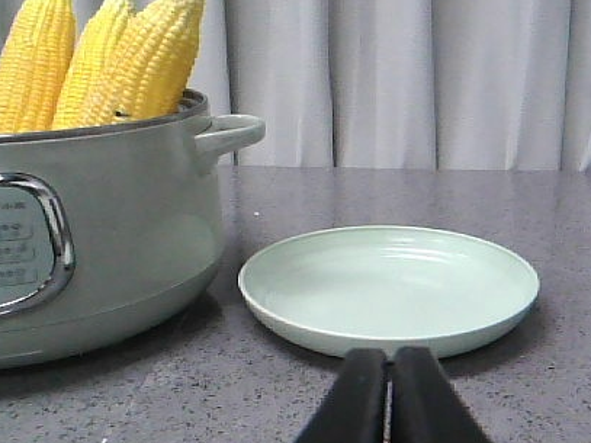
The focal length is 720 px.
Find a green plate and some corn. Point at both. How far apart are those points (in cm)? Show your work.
Green plate: at (389, 285), depth ≈ 50.4 cm
Corn: at (29, 54), depth ≈ 49.8 cm
Difference across the image ≈ 29.4 cm
Depth difference = 50.4 − 49.8 = 0.6 cm
Total distance = √(difference across the image² + depth difference²) = √(29.4² + 0.6²) = 29.4 cm
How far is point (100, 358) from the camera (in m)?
0.414
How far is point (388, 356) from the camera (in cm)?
38.7
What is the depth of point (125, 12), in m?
0.521
